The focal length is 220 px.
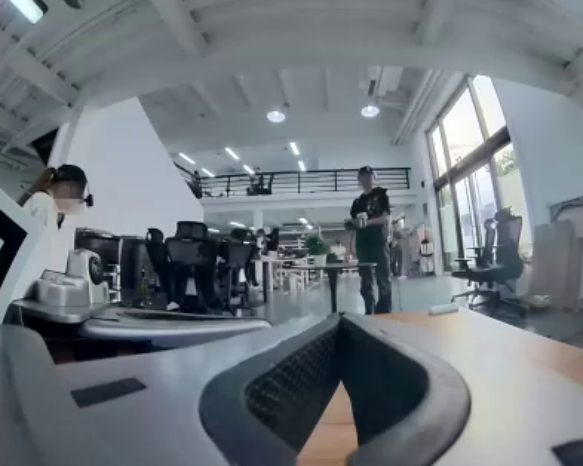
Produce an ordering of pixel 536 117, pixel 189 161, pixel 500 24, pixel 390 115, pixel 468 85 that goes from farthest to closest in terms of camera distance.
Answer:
pixel 189 161 > pixel 390 115 > pixel 468 85 > pixel 536 117 > pixel 500 24

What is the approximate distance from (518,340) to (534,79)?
2321mm

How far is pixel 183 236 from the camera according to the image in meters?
1.93

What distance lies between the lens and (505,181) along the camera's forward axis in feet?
7.92

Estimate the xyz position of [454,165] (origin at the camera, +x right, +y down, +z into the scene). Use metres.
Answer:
(3.292, -1.356, 3.655)

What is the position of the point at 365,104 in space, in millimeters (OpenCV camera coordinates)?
(1831, -3374, 5069)

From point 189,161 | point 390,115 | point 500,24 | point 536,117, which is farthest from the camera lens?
point 189,161

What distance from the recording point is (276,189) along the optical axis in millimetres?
6335

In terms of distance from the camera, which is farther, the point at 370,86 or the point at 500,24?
the point at 370,86

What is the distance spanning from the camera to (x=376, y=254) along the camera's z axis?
2.07 m

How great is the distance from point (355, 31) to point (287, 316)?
3.01 metres

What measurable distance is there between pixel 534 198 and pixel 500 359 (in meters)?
2.74

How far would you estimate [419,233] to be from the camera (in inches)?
183.58

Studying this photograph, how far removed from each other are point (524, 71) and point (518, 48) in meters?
0.24

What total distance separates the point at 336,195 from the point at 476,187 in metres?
3.42

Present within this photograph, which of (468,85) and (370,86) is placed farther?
(370,86)

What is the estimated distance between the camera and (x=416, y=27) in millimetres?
1147

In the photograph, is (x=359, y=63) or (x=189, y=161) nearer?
(x=359, y=63)

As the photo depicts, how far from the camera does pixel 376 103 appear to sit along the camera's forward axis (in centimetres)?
487.7

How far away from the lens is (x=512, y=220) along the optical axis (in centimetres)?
167.4

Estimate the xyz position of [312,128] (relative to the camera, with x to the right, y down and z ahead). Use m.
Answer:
(0.485, -2.845, 5.725)

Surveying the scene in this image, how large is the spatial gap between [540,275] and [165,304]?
3.51 m

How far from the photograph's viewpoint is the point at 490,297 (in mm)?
1905
